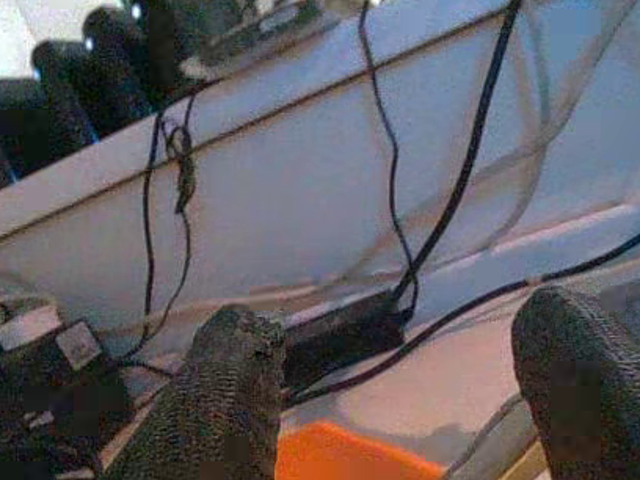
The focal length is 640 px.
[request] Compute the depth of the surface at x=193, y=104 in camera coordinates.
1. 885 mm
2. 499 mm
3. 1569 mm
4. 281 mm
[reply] 2
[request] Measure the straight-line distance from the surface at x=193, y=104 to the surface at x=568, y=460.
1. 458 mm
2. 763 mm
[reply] 1
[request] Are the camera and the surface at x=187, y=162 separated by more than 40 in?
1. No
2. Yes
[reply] 1
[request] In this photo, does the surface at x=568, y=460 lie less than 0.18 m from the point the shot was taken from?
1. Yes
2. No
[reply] 1
